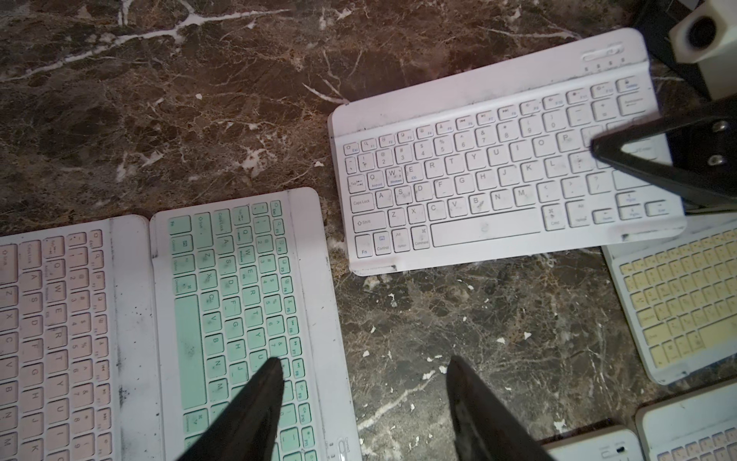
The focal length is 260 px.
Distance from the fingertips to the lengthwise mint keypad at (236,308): 0.170 metres.
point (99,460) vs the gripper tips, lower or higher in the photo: Lower.
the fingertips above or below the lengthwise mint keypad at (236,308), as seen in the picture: Below.
